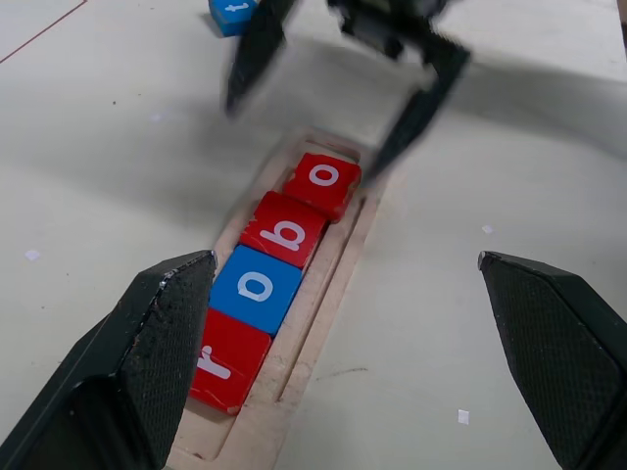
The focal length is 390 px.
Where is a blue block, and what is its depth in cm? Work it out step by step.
Location: (256, 286)
Endpoints: (222, 272), (289, 304)
Size in pixels = √((289 - 222)² + (304 - 272)²) = 74 px
Physical size ≈ 3.1 cm
Distance from the camera = focal length × physical size / size in pixels = 390 × 3.1 / 74 = 16.3 cm
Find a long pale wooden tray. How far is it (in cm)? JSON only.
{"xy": [214, 441], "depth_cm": 13.1}
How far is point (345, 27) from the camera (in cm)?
19.6
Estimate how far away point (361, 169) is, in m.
0.198
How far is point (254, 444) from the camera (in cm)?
13.2
